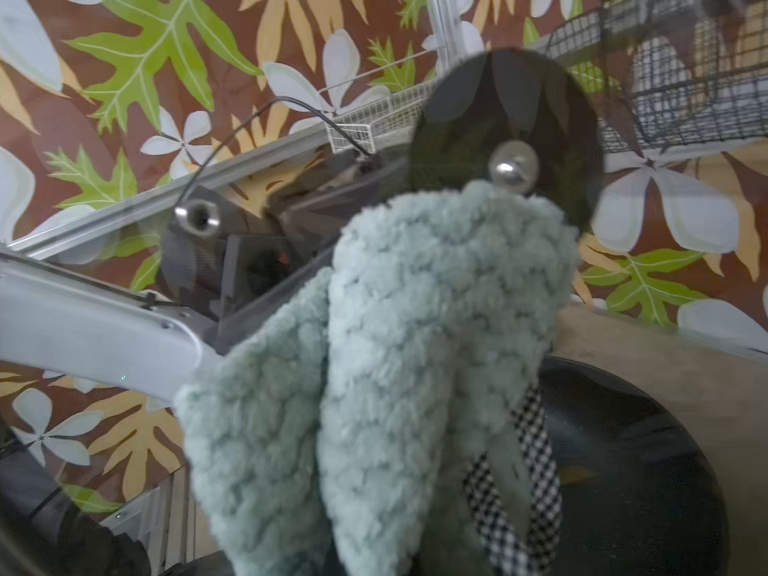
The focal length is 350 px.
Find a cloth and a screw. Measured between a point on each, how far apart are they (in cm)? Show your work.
Cloth: pixel (383, 369), depth ≈ 6.5 cm
Screw: pixel (514, 165), depth ≈ 10.0 cm
Gap in the image plane ≈ 6.2 cm
Depth gap = 10.0 - 6.5 = 3.5 cm
Total distance = √(gap in the image plane² + depth gap²) = √(6.2² + 3.5²) = 7.1 cm
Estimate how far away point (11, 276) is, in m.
0.203
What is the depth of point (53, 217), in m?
0.473
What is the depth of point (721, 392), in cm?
40.7
